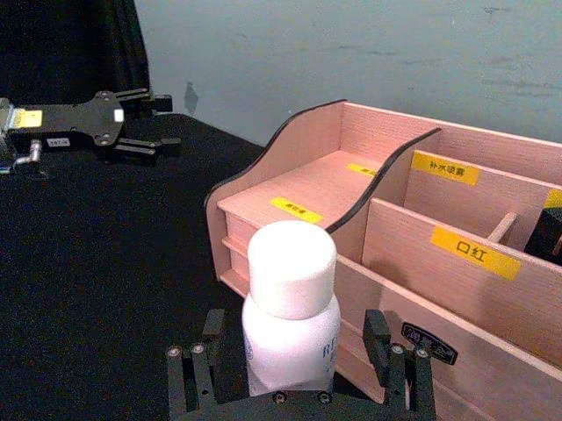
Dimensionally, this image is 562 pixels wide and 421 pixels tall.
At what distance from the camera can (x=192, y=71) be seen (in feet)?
2.45

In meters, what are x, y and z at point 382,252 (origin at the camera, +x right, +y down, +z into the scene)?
(0.077, 0.031, 0.257)

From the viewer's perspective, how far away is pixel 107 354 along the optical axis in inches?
10.27

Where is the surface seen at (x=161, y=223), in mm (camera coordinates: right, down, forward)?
(-143, 15, 420)

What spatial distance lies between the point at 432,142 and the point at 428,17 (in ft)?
0.50

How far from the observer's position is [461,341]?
6.69 inches

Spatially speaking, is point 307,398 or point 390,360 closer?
point 307,398

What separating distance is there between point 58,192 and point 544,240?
0.56 metres

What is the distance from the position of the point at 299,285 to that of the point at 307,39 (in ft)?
1.46

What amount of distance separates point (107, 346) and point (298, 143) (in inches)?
9.48

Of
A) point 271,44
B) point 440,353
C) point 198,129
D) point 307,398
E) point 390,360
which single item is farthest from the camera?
point 198,129

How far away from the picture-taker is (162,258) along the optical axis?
0.36 metres

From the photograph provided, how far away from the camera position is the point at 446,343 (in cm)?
17.7

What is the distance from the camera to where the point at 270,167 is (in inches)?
12.75

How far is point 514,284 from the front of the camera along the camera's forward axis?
0.642 feet

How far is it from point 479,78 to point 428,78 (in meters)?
0.05

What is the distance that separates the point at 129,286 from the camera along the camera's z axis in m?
0.33

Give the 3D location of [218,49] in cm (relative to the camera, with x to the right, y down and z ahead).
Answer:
(-11.4, -30.3, 64.6)

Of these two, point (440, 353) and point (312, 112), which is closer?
point (440, 353)

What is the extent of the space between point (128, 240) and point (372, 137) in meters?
0.29

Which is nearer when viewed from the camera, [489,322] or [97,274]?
[489,322]

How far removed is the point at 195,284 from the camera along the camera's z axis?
1.072ft

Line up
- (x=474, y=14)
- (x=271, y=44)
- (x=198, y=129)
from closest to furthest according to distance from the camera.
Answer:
(x=474, y=14) < (x=271, y=44) < (x=198, y=129)
